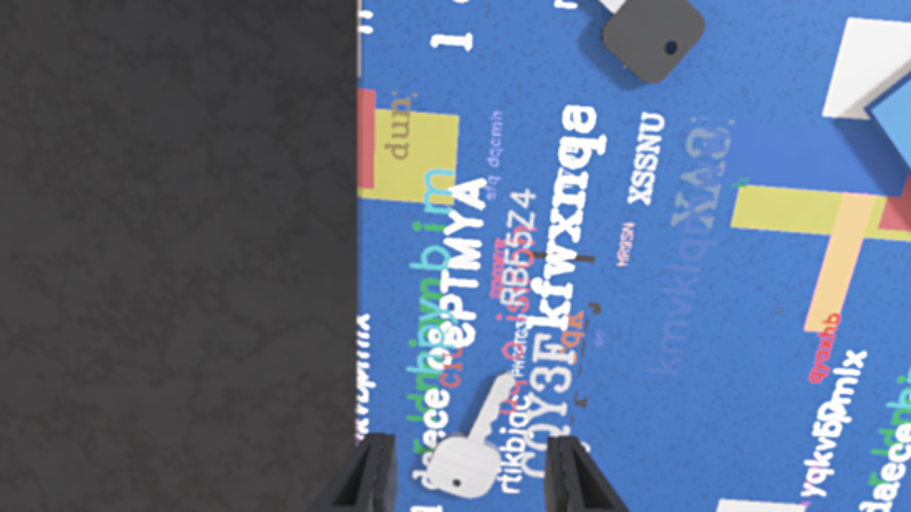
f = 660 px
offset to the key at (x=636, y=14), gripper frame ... right 4.9 cm; up 9.1 cm; forward 9.2 cm
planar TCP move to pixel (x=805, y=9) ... right 10.1 cm; up 9.2 cm
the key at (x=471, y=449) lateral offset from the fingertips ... left 0.2 cm
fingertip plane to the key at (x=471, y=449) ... 8.7 cm
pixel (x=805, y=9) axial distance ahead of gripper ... 9.4 cm
